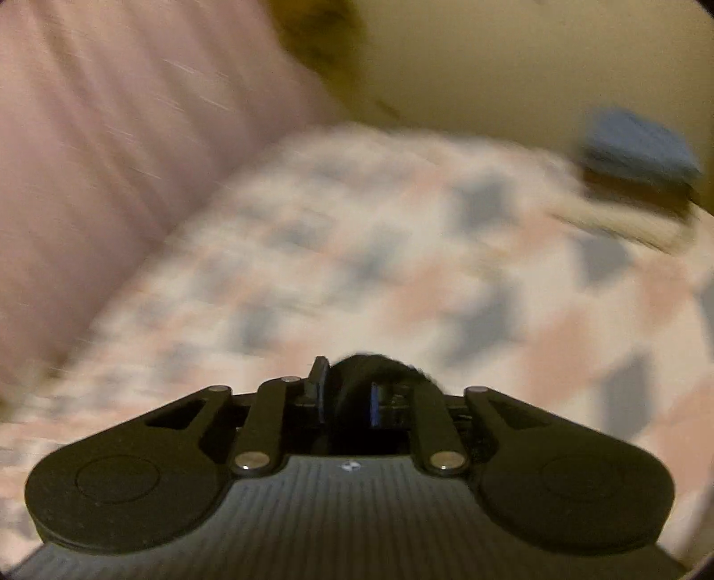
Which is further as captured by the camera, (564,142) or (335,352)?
(564,142)

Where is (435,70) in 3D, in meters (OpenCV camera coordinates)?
(0.484, -1.176, 1.537)

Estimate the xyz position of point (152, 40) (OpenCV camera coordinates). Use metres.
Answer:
(-0.950, -1.172, 1.078)

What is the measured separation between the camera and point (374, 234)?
0.649m

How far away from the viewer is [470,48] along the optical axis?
1.284 metres

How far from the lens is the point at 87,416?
62.6cm

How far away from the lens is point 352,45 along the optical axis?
68.00 inches

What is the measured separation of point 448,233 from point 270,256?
40.1 centimetres

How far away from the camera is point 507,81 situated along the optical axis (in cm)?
130.1

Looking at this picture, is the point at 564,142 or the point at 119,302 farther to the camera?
the point at 564,142

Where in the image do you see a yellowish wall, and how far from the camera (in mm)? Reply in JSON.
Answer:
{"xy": [512, 66], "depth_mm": 1212}

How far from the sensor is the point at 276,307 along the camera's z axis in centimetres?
63.8

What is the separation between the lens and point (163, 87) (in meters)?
1.240

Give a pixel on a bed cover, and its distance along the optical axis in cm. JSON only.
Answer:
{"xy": [401, 250], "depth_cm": 60.3}

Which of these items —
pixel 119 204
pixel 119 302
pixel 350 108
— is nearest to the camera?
pixel 119 302

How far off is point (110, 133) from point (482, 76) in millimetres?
1855

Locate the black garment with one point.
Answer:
(370, 365)

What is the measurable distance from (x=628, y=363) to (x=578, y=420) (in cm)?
11.5

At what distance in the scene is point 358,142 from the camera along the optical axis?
3.203 ft

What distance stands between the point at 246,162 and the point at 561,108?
66.09 inches
